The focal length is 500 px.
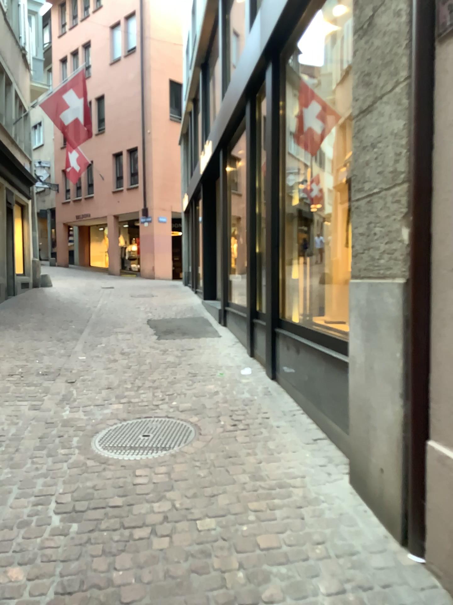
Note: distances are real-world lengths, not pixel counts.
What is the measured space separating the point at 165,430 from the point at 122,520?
1.15m

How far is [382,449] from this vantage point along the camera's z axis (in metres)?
2.30

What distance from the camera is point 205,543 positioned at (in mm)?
2191

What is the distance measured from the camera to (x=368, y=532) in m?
2.25

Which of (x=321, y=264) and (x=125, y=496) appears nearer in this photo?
(x=125, y=496)

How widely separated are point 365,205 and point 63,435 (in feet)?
8.28

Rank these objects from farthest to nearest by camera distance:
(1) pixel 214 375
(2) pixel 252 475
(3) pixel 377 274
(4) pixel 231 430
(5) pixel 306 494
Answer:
1. (1) pixel 214 375
2. (4) pixel 231 430
3. (2) pixel 252 475
4. (5) pixel 306 494
5. (3) pixel 377 274

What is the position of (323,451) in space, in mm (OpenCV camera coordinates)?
(610, 969, 3109)

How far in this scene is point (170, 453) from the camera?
314 centimetres

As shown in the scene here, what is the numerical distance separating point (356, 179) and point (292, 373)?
209 cm

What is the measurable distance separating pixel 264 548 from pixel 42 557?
947 mm

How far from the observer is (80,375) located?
4910mm

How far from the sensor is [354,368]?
259 cm

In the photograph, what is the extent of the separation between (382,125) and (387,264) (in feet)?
2.06

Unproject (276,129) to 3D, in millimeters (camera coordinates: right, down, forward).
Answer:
(482, -1582, 4758)

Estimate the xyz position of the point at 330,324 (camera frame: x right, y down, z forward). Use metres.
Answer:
(1.02, 0.27, 4.87)

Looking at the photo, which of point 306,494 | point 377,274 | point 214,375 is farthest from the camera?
point 214,375

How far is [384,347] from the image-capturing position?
2.26 metres

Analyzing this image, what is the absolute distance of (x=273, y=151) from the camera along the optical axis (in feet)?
15.8

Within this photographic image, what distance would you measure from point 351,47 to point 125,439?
2742 mm

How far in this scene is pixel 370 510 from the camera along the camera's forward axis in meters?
2.41

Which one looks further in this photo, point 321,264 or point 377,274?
point 321,264

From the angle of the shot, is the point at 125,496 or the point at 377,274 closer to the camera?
the point at 377,274
